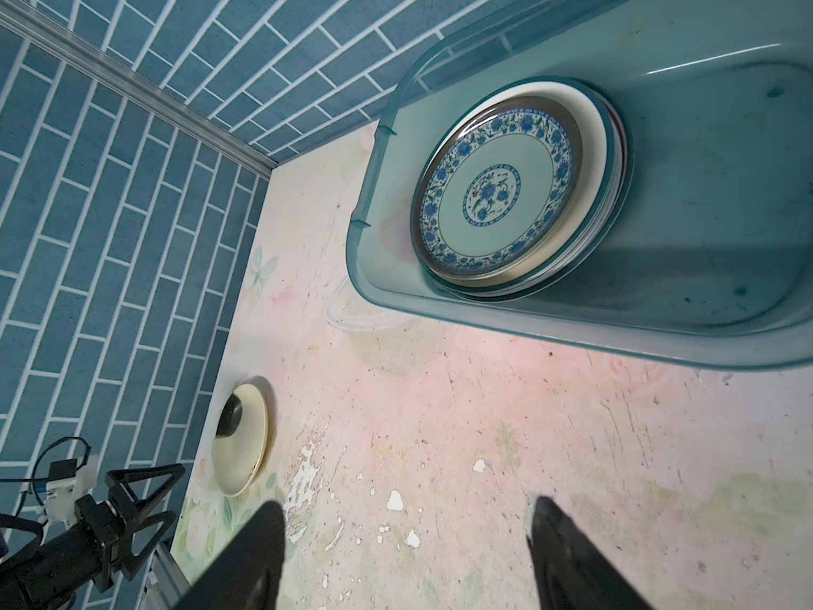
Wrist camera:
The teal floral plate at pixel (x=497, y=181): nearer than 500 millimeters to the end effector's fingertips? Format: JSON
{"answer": true}
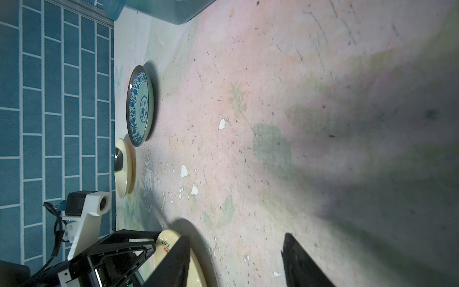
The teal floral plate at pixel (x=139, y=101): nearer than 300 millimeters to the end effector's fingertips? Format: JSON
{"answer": false}
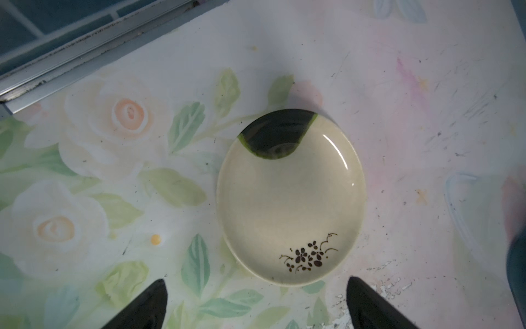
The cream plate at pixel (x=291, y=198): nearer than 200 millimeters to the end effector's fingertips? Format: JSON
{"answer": true}
